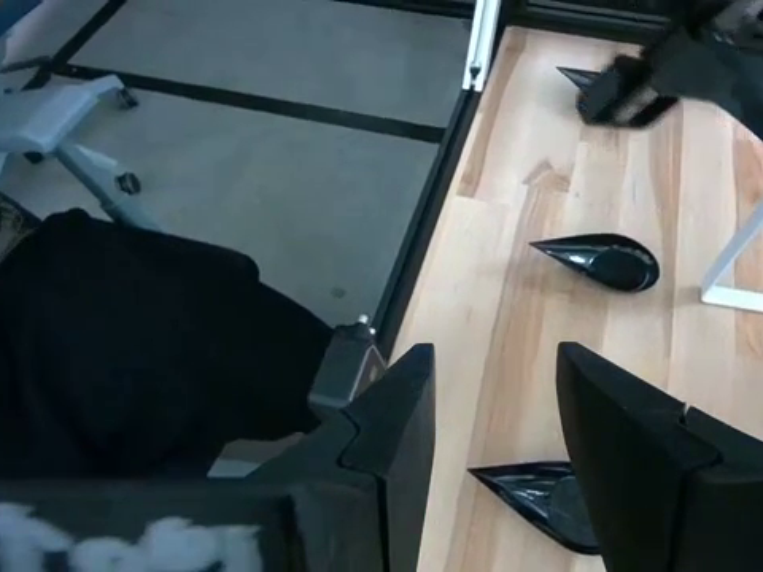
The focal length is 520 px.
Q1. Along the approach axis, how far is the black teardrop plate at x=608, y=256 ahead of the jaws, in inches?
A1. 10.4 in from the fingertips.

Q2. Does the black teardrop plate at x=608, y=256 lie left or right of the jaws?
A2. Right, judging by the image.

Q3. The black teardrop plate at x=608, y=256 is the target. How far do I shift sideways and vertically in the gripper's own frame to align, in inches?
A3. It's 3.8 in to the right and 2.3 in down.

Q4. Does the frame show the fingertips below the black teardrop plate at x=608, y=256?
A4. Yes.

